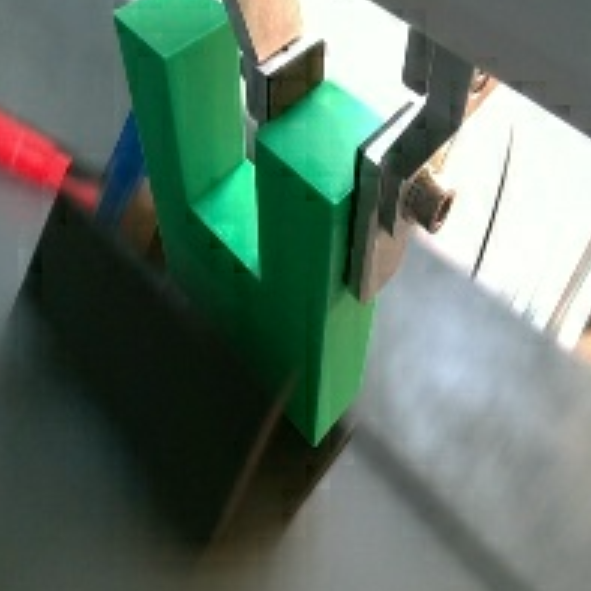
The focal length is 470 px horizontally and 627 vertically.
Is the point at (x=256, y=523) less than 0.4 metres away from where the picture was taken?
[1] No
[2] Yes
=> 2
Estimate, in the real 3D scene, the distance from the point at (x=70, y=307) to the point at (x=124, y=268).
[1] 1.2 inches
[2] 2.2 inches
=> 1
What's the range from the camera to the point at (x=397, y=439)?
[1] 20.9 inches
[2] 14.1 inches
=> 2
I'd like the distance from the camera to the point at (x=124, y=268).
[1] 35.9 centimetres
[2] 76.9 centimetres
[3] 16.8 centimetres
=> 3
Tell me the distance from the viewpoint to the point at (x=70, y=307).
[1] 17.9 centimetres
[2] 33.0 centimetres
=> 1
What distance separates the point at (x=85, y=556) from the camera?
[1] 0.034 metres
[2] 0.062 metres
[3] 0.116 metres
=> 3
